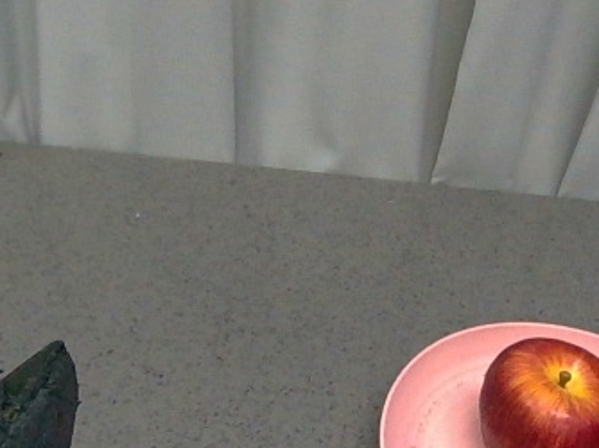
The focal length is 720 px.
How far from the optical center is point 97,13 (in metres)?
0.67

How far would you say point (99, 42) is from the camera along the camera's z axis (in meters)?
0.68

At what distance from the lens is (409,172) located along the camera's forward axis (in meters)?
0.72

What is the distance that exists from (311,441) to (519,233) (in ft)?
1.03

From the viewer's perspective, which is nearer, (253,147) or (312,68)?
(312,68)

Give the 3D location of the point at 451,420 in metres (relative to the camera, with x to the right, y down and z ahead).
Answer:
(0.095, 0.124, 0.448)

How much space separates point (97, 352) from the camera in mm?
499

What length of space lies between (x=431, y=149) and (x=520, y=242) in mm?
135

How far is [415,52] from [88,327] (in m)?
0.37

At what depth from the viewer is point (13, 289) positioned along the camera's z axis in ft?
1.82

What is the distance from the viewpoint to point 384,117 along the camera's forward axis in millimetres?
693

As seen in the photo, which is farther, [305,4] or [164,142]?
[164,142]

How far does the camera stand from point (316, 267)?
0.59m

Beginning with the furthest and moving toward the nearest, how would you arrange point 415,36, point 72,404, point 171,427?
point 415,36 → point 171,427 → point 72,404

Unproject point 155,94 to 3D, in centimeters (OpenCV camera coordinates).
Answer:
(-14.2, -12.7, 70.4)

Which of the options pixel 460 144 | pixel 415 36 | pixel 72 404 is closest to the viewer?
pixel 72 404

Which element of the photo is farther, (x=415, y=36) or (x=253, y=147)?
(x=253, y=147)

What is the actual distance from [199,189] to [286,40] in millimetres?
162

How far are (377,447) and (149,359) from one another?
0.17 metres

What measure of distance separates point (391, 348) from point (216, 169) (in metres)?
0.29

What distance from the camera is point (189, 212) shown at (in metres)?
0.65

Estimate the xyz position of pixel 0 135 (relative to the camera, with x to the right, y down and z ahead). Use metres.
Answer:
(-0.316, -0.094, 0.756)

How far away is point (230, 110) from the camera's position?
705 mm
